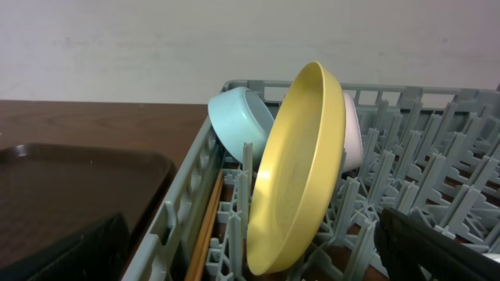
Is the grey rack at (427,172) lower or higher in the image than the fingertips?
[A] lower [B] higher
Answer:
B
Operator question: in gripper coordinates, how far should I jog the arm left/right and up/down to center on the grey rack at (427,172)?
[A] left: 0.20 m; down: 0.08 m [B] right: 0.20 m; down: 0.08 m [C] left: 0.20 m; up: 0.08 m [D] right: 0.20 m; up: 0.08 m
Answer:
B
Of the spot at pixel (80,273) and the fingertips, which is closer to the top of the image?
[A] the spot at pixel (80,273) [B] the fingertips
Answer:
B
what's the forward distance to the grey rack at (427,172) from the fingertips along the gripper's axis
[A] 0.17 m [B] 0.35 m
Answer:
A
